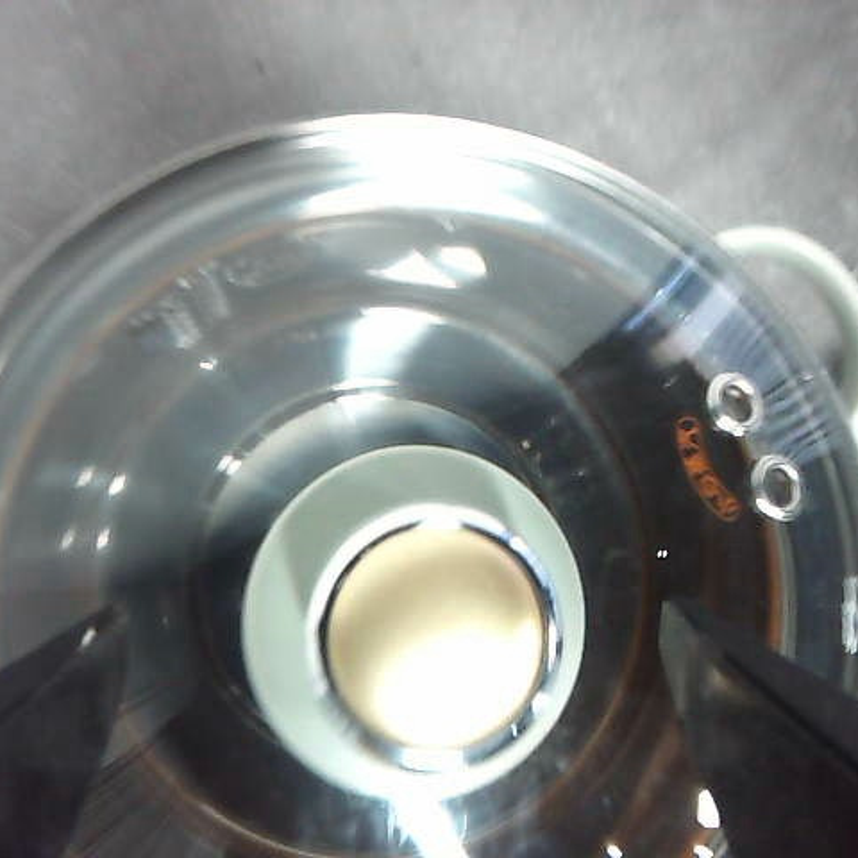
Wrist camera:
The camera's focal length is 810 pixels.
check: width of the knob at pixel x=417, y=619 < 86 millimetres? yes
